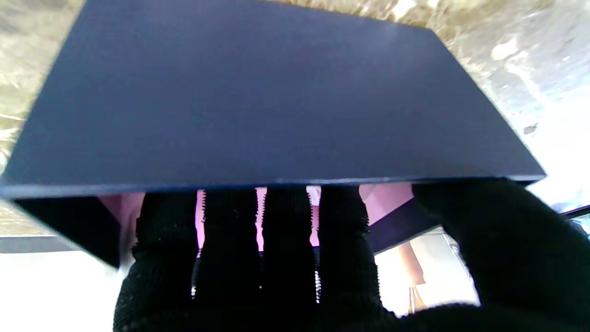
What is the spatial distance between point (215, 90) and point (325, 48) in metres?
0.046

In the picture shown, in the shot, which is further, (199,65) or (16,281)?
(16,281)

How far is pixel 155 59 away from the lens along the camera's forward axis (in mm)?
63

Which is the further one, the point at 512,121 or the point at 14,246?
the point at 14,246

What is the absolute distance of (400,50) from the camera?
4.08 inches

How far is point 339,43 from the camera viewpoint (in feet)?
0.312

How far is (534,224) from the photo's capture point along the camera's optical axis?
55 millimetres

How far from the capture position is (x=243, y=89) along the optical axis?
7.0cm

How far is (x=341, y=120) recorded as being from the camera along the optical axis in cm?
7.2

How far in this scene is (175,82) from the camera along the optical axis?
0.062 meters

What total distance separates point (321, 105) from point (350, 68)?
0.99 inches

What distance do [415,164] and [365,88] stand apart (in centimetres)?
3.0

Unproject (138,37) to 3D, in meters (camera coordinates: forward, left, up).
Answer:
(0.066, 0.039, 0.034)

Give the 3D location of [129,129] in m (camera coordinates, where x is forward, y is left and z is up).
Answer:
(0.054, 0.034, 0.008)

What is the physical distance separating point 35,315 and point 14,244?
0.283ft

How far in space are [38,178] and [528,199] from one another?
106 millimetres

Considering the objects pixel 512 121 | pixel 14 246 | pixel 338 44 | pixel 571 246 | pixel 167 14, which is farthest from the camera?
pixel 14 246

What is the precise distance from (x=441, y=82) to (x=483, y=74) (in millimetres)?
74

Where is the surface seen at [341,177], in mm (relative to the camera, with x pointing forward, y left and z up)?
(61, -13, -3)

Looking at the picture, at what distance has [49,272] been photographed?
307 mm

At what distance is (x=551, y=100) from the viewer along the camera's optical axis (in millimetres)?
175

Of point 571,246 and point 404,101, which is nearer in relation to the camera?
point 571,246

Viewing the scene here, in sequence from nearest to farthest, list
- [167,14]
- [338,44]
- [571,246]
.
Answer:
[571,246] < [167,14] < [338,44]
